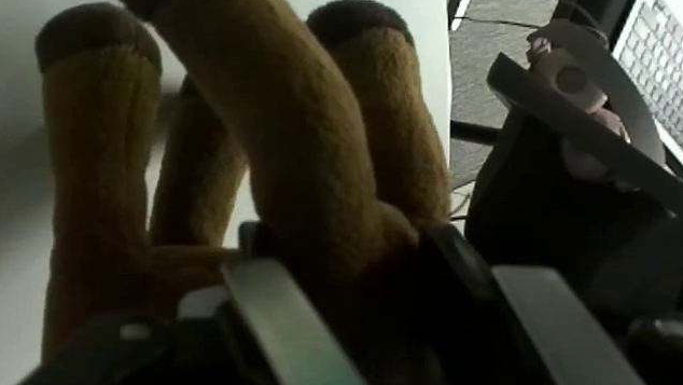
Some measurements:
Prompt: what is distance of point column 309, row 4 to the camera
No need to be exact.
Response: about 29cm

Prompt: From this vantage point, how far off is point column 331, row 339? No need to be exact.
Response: about 11cm

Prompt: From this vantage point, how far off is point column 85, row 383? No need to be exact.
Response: about 10cm

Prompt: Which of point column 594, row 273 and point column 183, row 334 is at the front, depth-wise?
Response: point column 183, row 334

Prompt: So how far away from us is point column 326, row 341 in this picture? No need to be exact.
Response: about 11cm

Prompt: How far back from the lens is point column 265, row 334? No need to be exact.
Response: about 11cm

